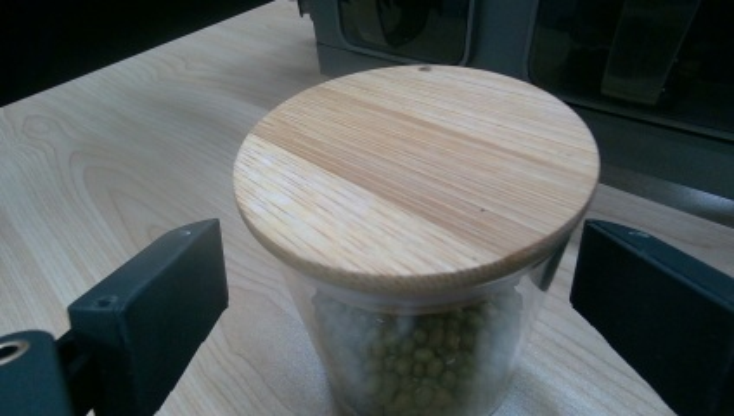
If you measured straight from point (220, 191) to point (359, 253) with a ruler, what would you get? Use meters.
Approx. 0.193 m
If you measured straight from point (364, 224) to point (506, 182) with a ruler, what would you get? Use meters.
Approx. 0.037 m
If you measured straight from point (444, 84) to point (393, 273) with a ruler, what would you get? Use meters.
Approx. 0.083 m
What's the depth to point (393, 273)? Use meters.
Approx. 0.079 m
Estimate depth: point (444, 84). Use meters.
Approx. 0.135 m
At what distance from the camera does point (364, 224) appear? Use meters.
Approx. 0.090 m
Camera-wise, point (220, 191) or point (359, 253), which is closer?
Point (359, 253)
